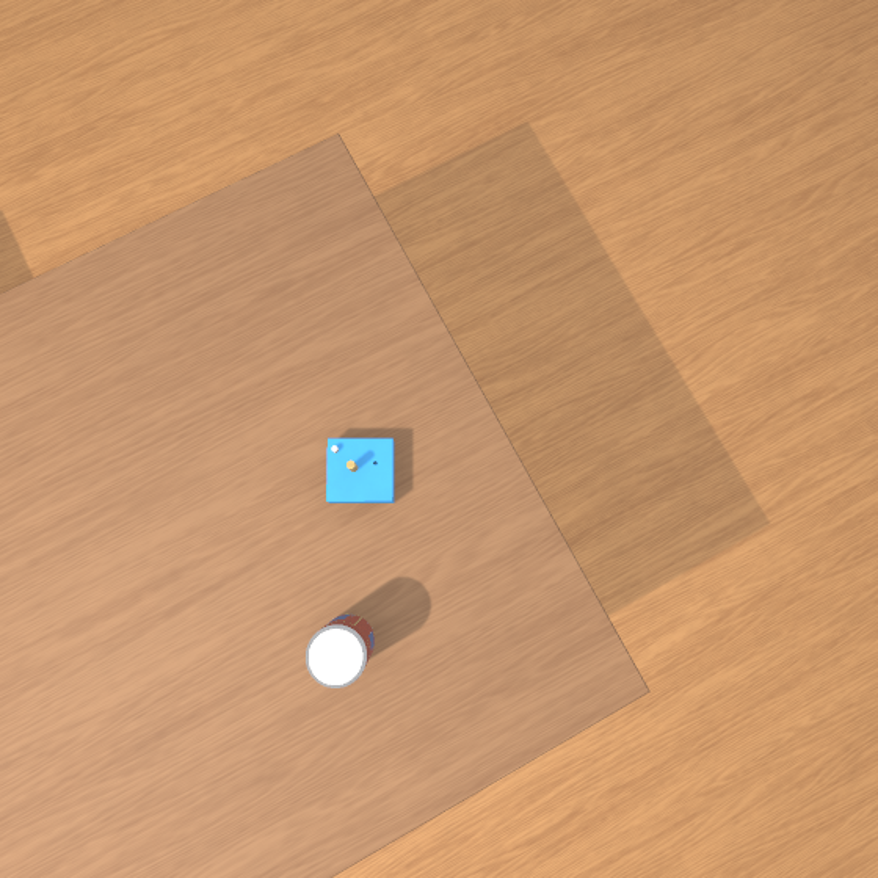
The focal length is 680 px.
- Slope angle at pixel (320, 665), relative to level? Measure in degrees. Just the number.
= 1
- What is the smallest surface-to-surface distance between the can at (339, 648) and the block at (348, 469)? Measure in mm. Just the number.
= 138
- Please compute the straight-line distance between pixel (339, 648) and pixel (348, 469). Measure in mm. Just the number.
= 216
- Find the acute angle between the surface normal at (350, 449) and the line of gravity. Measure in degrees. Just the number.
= 0
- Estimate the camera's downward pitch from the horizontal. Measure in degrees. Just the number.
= 81
